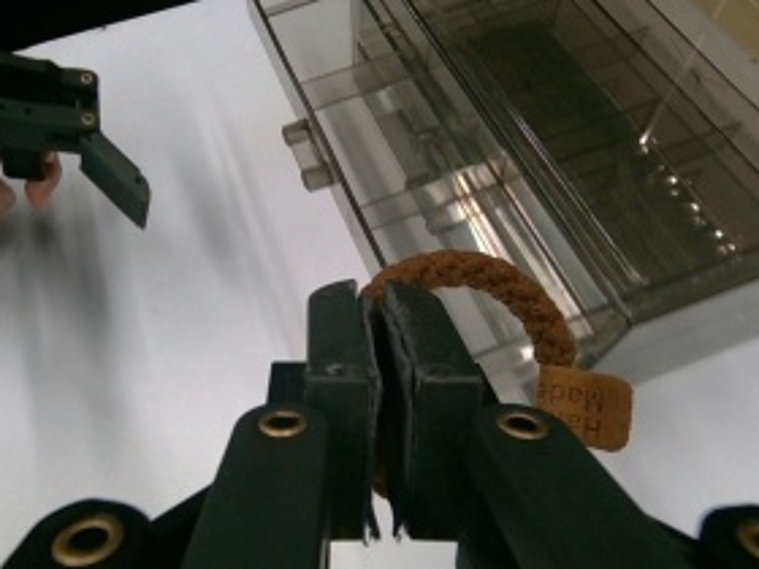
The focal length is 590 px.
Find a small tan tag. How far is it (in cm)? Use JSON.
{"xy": [581, 396], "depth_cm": 8.6}
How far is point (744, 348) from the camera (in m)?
0.274
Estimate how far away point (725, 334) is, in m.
0.239
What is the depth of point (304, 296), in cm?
30.9
